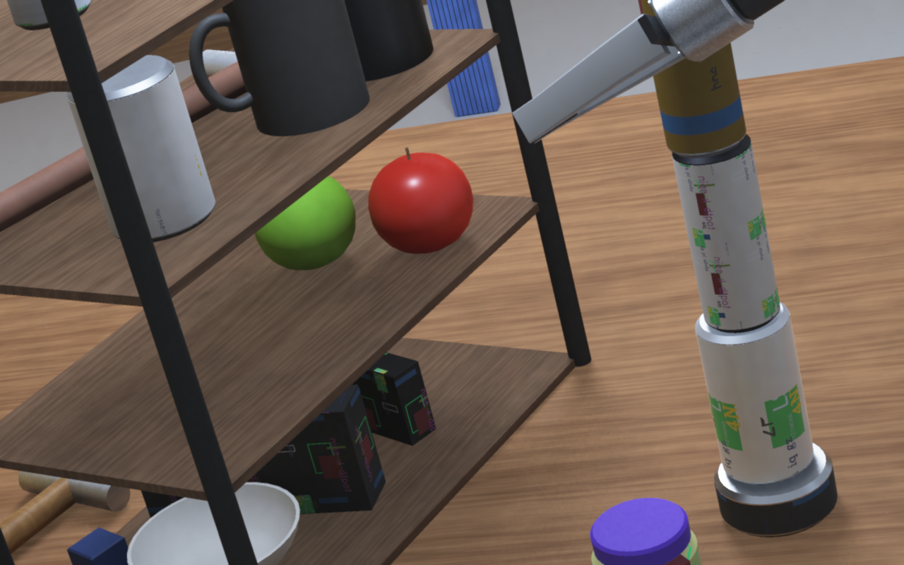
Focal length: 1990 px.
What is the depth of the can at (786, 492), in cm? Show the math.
Actual size ≈ 8.4 cm
Edge pixels: (719, 506), (835, 482)
Apparent size = sqrt((835 - 719)^2 + (506 - 482)^2) = 118 px
Distance from the camera = focal length * actual size / apparent size = 1990 * 8.4 / 118 = 141.7 cm
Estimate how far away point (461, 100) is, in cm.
427.7
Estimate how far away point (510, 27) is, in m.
1.57
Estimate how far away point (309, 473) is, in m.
1.55
